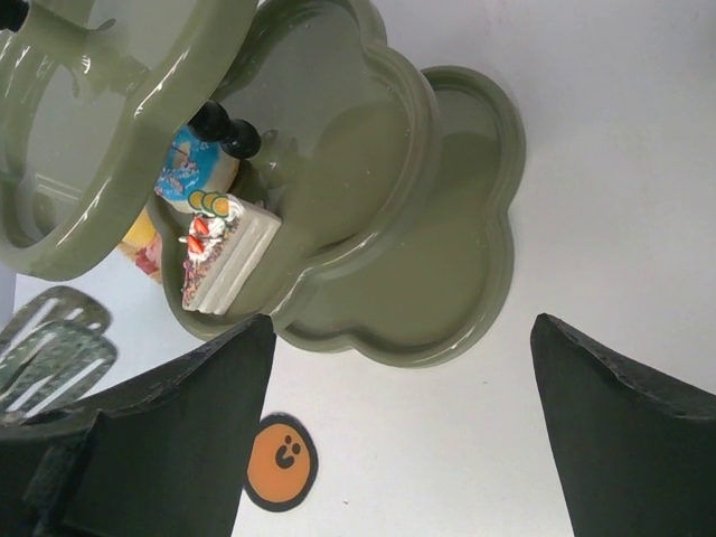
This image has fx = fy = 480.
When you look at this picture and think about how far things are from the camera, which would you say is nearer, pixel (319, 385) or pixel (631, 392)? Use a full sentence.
Looking at pixel (319, 385) and pixel (631, 392), what sits nearer the lens is pixel (631, 392).
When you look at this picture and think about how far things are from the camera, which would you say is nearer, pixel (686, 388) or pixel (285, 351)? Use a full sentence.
Looking at pixel (686, 388) and pixel (285, 351), what sits nearer the lens is pixel (686, 388).
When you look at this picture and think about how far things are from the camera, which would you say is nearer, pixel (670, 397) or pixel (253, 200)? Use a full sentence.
Looking at pixel (670, 397) and pixel (253, 200), what sits nearer the lens is pixel (670, 397).
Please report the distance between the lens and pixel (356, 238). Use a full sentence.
The range from the camera to pixel (356, 238) is 247 mm.
